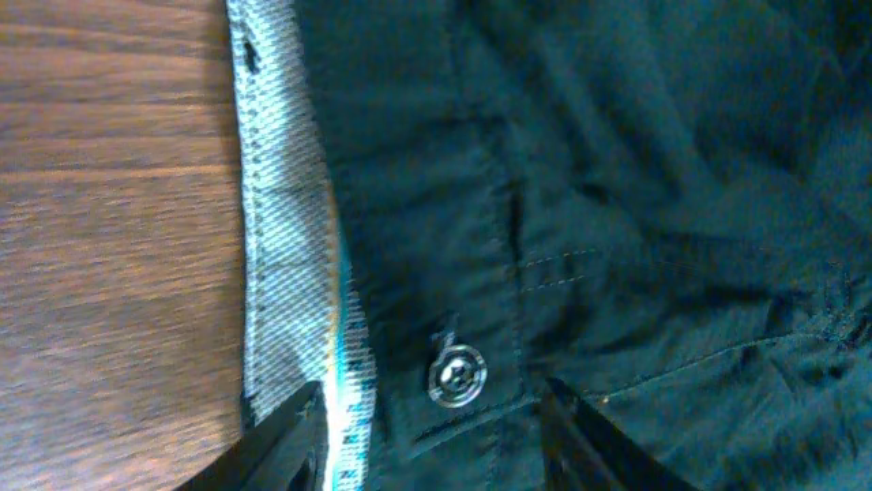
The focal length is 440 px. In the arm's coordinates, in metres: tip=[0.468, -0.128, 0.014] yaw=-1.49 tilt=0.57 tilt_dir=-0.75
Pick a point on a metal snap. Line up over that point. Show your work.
Metal snap: at (457, 375)
Where the gripper would land: (412, 382)
Error right in the image ≈ 0.011 m
Error up in the image ≈ 0.000 m
Image right, in the arm's axes = (cos(yaw), sin(yaw)) = (cos(-1.49), sin(-1.49)) = (0.081, -0.997)
Image up, in the arm's axes = (-sin(yaw), cos(yaw)) = (0.997, 0.081)
Move = error right * image right + error up * image up = 0.011 * (0.081, -0.997) + 0.000 * (0.997, 0.081) = (0.001, -0.011) m
Goal = tip + move = (0.468, -0.128) + (0.001, -0.011) = (0.469, -0.139) m
Distance to move = sqrt(0.001^2 + (-0.011)^2) = 0.011 m
Lined up already (within 0.02 m)? 0.011 < 0.02, so yes
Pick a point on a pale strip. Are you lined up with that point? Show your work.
Pale strip: at (278, 246)
Where the gripper would land: (412, 382)
Error right in the image ≈ -0.029 m
Error up in the image ≈ 0.033 m
Image right, in the arm's axes = (cos(yaw), sin(yaw)) = (cos(-1.49), sin(-1.49)) = (0.081, -0.997)
Image up, in the arm's axes = (-sin(yaw), cos(yaw)) = (0.997, 0.081)
Move = error right * image right + error up * image up = -0.029 * (0.081, -0.997) + 0.033 * (0.997, 0.081) = (0.031, 0.032) m
Goal = tip + move = (0.468, -0.128) + (0.031, 0.032) = (0.499, -0.096) m
Distance to move = sqrt(0.031^2 + 0.032^2) = 0.045 m
Lined up (within 0.02 m)? 0.045 >= 0.02, so no
